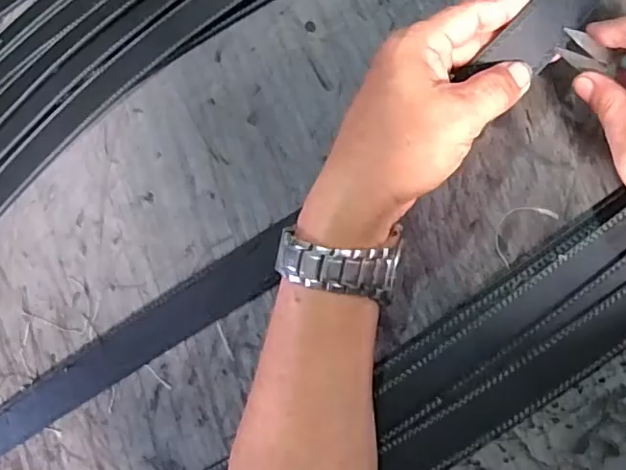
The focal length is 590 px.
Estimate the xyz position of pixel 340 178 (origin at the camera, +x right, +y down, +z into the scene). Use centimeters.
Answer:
(1.3, -2.6, 27.7)

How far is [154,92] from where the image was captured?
0.429 meters

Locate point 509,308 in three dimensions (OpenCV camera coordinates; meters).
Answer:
(0.112, 0.043, 0.327)

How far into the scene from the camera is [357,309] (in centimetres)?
29.1

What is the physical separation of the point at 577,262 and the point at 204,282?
0.796 feet

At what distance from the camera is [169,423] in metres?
0.398

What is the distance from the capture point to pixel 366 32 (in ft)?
1.273

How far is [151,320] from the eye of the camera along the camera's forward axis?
1.341ft

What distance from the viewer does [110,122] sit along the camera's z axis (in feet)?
1.438

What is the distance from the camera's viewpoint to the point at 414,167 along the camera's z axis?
27.3 cm

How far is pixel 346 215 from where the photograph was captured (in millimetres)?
278

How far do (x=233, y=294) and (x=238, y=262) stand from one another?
0.070ft

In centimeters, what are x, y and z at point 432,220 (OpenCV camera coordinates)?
(7.4, -0.9, 35.9)

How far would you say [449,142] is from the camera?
10.61 inches
